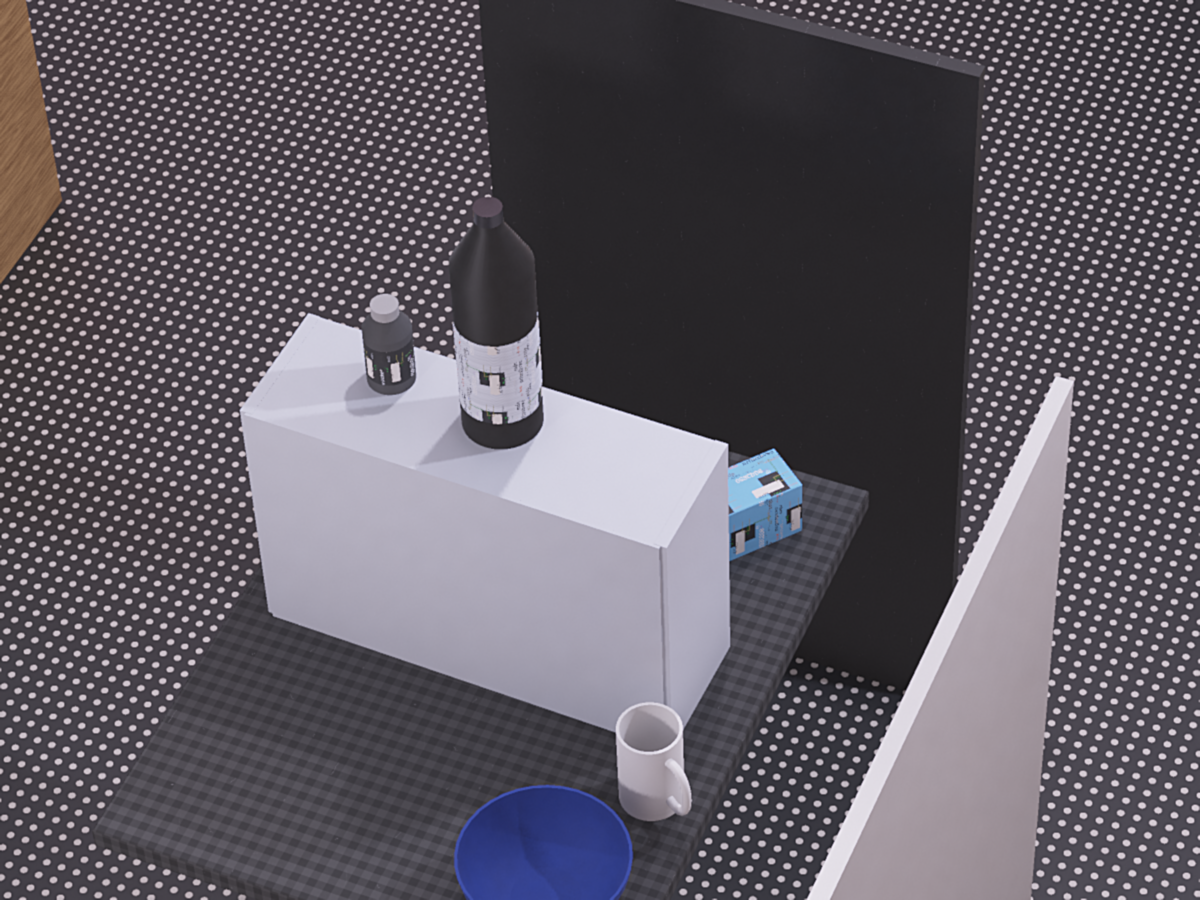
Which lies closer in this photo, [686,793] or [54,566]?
[686,793]

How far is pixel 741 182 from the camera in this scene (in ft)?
15.452

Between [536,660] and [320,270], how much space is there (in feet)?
5.586

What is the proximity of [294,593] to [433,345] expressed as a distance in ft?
4.610

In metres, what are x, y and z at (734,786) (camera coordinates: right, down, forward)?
(0.177, 0.444, 5.169)

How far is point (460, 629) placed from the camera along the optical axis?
14.059 ft

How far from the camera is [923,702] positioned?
3.982m

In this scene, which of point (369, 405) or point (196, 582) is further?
point (196, 582)

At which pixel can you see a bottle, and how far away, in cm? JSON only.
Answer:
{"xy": [388, 347], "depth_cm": 414.1}

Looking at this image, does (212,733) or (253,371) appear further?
(253,371)

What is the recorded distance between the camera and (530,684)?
14.109 feet

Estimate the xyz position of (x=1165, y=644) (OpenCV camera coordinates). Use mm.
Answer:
(766, 263, 5311)

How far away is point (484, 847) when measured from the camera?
163.35 inches

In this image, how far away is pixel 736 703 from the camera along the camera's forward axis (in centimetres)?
431.6

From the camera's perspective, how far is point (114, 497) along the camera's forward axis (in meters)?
5.555

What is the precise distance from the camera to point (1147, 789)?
5144 millimetres

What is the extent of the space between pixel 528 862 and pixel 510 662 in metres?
0.239

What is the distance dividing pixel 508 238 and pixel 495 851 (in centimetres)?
67.0
